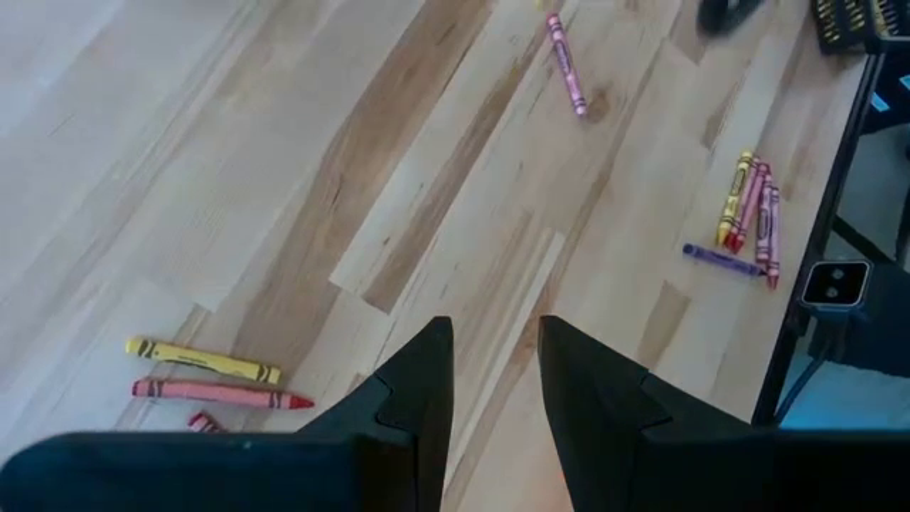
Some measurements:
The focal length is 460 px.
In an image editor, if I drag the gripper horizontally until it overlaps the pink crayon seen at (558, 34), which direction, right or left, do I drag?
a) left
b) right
b
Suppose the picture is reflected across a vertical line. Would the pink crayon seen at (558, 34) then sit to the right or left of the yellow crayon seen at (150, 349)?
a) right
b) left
b
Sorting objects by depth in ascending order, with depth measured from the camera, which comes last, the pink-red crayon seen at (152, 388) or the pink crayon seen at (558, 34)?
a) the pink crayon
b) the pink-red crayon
a
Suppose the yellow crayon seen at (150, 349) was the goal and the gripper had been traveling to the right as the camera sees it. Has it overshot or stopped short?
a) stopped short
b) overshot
b
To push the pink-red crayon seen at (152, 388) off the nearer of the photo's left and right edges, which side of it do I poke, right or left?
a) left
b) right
b
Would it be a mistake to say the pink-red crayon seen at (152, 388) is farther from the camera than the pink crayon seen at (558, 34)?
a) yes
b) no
a
